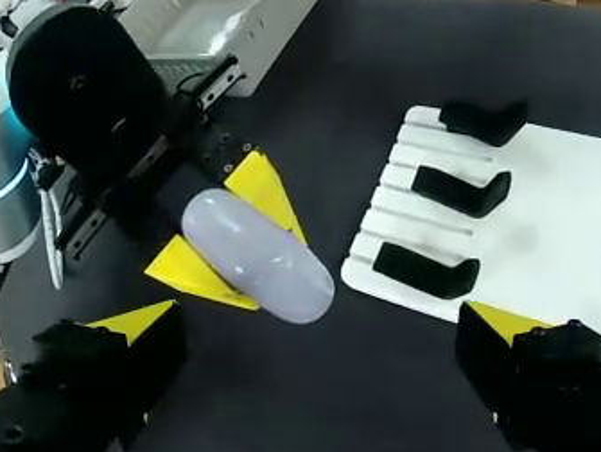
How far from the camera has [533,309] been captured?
0.656ft

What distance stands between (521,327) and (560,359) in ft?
0.069

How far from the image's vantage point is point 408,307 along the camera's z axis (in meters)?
0.242

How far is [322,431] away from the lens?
0.756 ft

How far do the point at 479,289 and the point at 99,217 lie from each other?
22.5cm

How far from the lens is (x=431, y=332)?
229 mm

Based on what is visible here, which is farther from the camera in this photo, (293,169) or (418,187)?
(293,169)

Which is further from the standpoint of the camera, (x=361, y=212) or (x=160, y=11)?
(x=160, y=11)

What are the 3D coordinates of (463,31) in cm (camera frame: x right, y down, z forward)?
(16.3, -19.3, 31.9)

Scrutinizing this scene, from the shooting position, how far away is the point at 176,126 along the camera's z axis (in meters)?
0.176

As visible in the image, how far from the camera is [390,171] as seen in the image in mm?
281

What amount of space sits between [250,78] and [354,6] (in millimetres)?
162

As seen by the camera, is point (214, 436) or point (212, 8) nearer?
point (214, 436)

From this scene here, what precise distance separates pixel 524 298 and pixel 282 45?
37.7 centimetres

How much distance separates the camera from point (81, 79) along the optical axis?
14.8 centimetres

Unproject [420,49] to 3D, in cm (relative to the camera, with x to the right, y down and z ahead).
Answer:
(11.8, -17.3, 33.2)

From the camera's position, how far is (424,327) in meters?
0.232
